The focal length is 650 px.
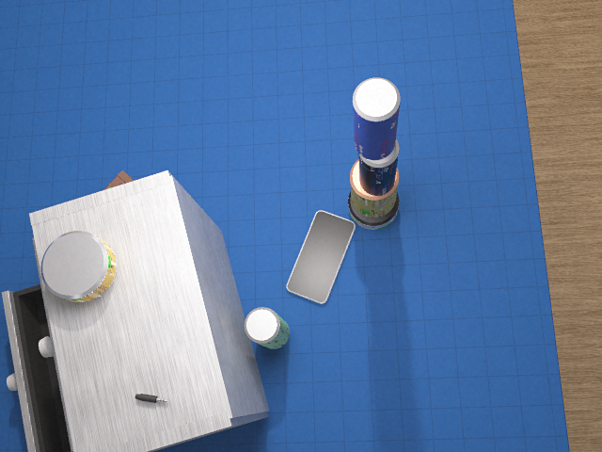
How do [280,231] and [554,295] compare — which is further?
[554,295]

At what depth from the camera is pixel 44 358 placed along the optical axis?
1.085 meters

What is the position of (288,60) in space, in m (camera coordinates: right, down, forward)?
(-0.023, -0.304, 1.205)

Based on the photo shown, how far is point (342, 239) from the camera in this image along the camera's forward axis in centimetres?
110.4

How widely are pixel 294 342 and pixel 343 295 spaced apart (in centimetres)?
11.2

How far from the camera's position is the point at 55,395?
3.524 ft

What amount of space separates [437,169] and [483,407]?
39.7cm

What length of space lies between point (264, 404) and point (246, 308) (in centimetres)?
16.3

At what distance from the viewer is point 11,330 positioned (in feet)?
3.390

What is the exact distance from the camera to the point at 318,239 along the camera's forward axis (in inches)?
43.63

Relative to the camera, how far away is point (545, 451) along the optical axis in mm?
1001

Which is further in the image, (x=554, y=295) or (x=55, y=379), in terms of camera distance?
(x=554, y=295)

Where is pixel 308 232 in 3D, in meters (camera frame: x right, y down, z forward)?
(0.014, 0.010, 1.113)

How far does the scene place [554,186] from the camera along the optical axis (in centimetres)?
201.6

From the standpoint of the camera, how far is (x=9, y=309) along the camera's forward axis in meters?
1.042

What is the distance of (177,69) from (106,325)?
0.589 metres

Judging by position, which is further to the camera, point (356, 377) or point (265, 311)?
point (356, 377)
